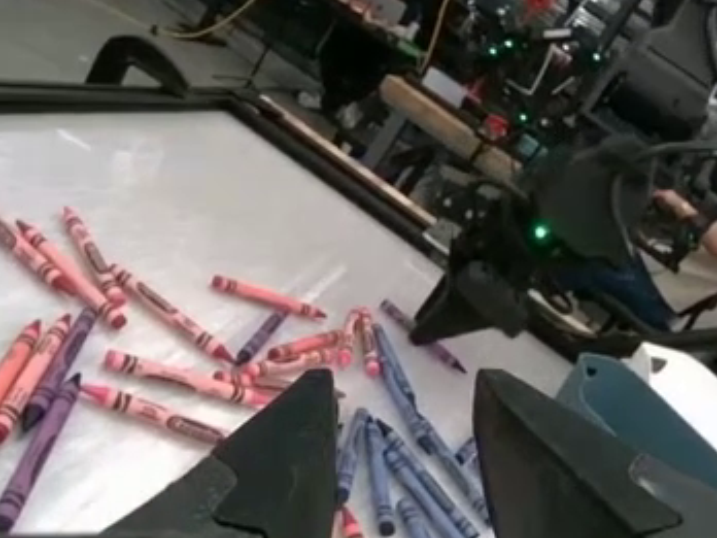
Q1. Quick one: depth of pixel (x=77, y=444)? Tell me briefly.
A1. Somewhere near 26.9 centimetres.

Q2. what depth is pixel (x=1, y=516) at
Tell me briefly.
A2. Estimated at 21.4 centimetres.

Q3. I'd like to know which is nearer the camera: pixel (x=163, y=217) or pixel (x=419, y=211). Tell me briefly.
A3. It looks like pixel (x=163, y=217) is nearer.

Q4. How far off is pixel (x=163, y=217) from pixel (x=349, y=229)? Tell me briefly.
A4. They're about 25.2 centimetres apart.

